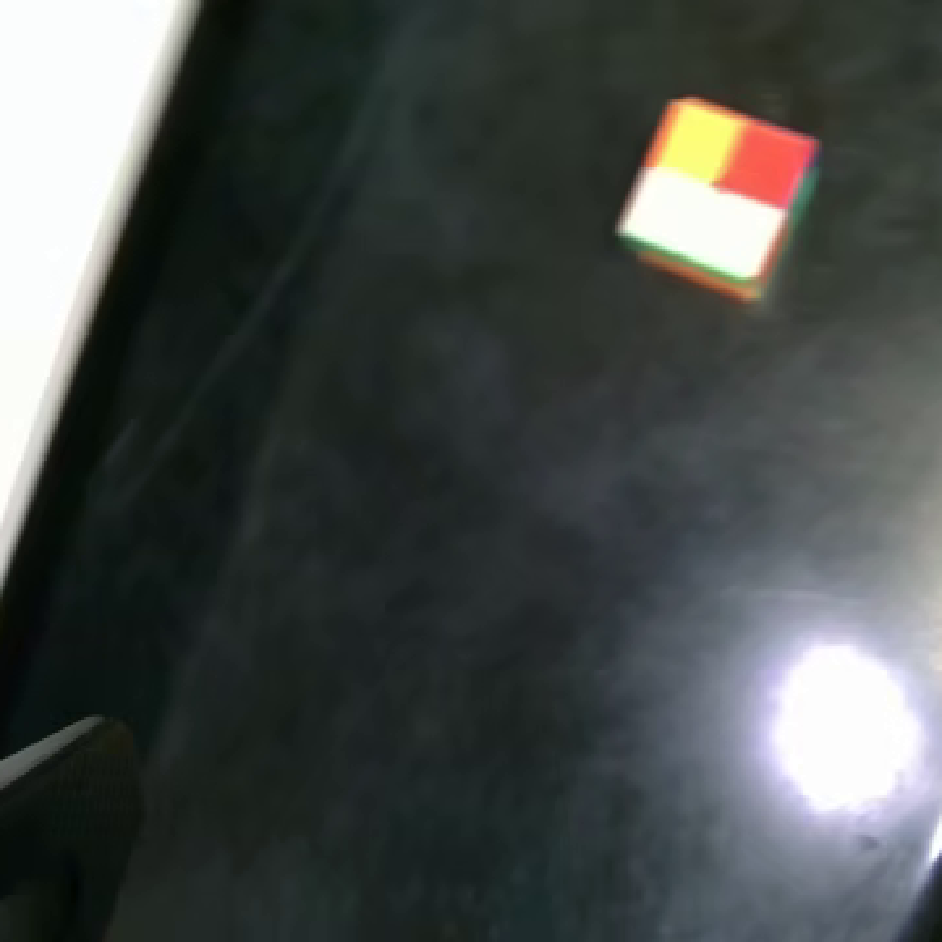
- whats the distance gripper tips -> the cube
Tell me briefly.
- Estimated at 241 mm.
